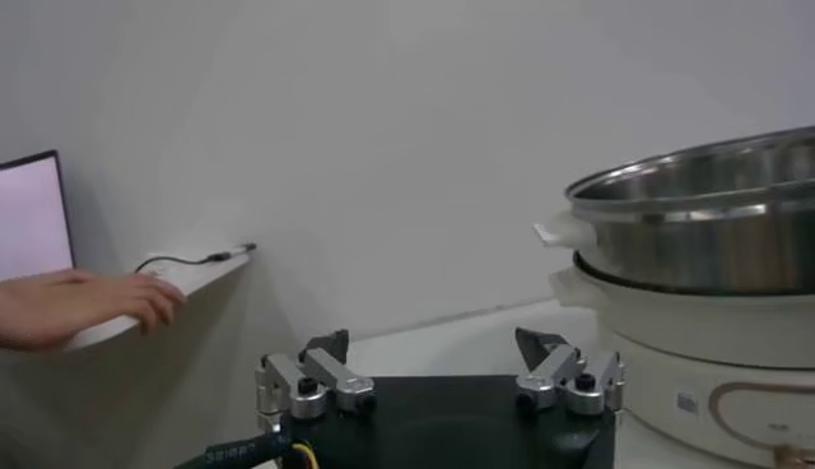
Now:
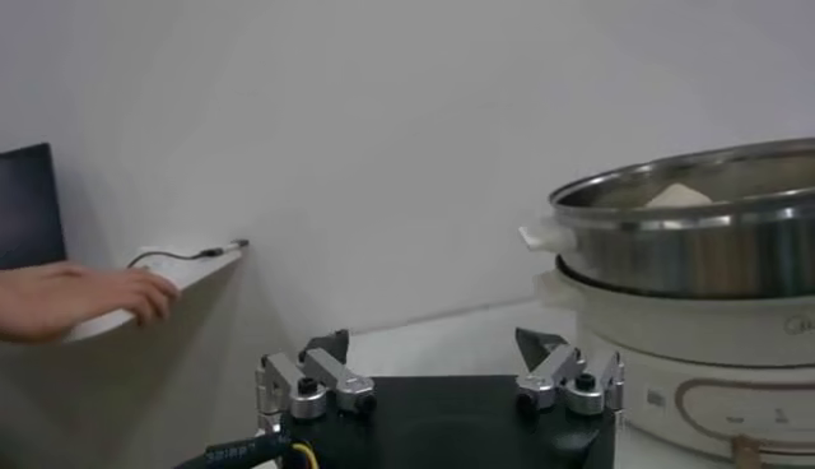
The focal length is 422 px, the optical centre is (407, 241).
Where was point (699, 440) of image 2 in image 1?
[736, 449]
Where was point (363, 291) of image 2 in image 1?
[373, 293]
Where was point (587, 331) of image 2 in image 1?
[609, 332]
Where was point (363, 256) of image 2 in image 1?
[372, 258]
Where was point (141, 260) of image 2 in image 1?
[148, 265]
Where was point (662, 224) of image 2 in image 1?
[689, 215]
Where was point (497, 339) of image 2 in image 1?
[511, 341]
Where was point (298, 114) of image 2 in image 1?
[304, 114]
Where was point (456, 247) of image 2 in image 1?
[467, 247]
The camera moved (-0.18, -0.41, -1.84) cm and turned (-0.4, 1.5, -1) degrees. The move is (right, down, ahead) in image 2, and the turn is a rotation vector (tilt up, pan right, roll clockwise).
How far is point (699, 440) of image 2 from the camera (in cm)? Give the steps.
Same point in image 1: (736, 449)
Lens distortion: small
Corrected for the turn = (736, 449) rotated by (0.4, -1.5, 1) degrees = (714, 447)
Parallax in x = 714 - 699 = 15 px
Pixels from centre = 714 - 407 = 307 px
Depth = (focal length · move right - pixels from centre · move ahead) / parallax = (422 · (-0.18) - 307 · (-1.84)) / 15 = (-75.96 - (-564.88)) / 15 = 488.92 / 15 = 32.6 cm
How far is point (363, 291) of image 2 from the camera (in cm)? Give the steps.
Same point in image 1: (373, 293)
Lens distortion: small
Corrected for the turn = (373, 293) rotated by (0.4, -1.5, 1) degrees = (361, 289)
Parallax in x = 361 - 363 = -2 px, too small to triangulate
Depth by eye ≈ 79.5 cm
